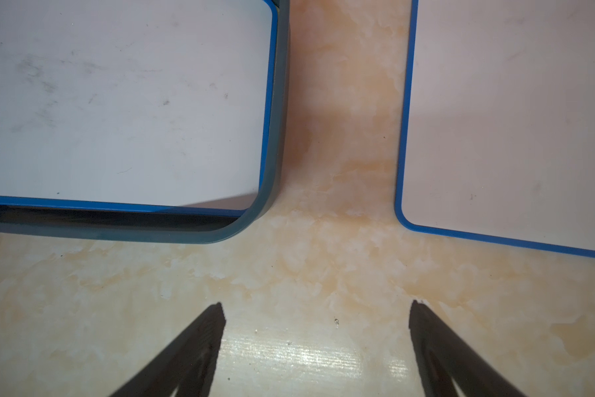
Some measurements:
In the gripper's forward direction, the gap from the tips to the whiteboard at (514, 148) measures 15 centimetres.
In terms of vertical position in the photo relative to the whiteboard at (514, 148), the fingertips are further down.
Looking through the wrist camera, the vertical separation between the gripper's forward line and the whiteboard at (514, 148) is 3 centimetres up.
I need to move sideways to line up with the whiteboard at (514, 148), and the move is 19 centimetres to the right.
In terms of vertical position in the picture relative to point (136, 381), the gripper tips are further up.
